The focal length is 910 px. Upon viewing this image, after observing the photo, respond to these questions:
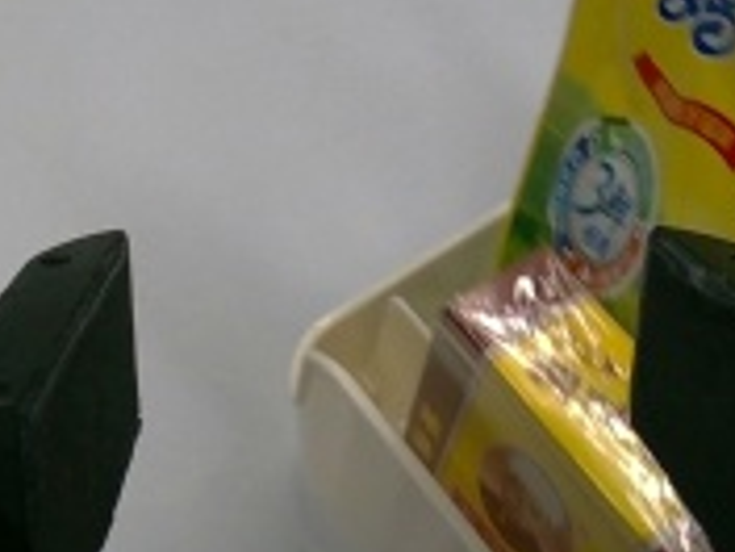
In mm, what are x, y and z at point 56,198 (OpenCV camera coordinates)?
(-107, -27, 306)

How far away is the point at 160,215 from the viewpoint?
0.308m

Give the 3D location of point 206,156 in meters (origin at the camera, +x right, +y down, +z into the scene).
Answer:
(-0.059, -0.043, 0.325)

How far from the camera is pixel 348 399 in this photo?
0.592 feet

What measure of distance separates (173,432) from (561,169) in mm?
133

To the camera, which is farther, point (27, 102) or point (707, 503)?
point (27, 102)

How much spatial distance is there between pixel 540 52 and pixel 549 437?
236mm

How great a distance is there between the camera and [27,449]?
6.7 cm

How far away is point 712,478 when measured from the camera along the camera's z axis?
0.087m

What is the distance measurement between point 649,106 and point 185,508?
161 mm

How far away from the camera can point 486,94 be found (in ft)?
1.191

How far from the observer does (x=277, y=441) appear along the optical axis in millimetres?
269

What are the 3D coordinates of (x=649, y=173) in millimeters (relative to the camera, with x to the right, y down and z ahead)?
(61, -23, 202)

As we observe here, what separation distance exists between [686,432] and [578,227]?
13.8 centimetres

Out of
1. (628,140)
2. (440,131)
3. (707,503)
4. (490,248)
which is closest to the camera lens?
(707,503)

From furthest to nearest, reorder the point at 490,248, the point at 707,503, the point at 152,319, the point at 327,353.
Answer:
the point at 152,319, the point at 490,248, the point at 327,353, the point at 707,503

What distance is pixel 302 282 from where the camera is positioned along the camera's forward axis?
0.989 ft

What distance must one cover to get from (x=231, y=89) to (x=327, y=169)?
0.172ft

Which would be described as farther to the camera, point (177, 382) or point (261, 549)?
point (177, 382)

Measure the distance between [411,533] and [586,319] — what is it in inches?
2.33

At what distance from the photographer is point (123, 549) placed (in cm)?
24.6

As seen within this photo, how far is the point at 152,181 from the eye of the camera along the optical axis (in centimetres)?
31.6
